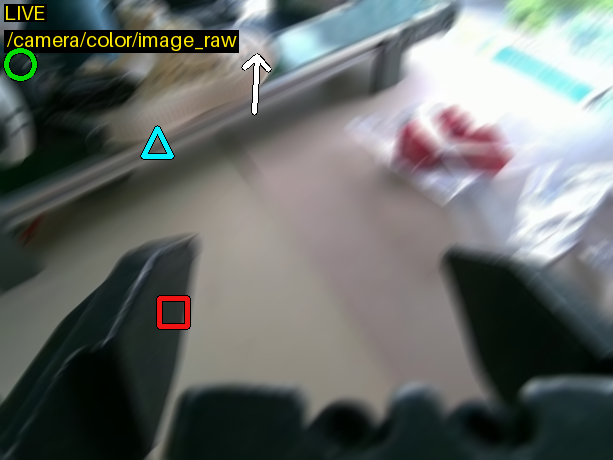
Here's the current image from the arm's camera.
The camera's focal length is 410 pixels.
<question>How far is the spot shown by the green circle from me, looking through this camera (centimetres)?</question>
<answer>24.5 cm</answer>
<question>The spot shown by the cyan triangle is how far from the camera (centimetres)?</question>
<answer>32.4 cm</answer>
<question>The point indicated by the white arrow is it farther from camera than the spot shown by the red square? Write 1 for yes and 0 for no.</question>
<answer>1</answer>
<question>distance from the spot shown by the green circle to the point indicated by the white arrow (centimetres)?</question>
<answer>18.3 cm</answer>
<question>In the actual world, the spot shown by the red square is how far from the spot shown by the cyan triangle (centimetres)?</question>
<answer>27.2 cm</answer>
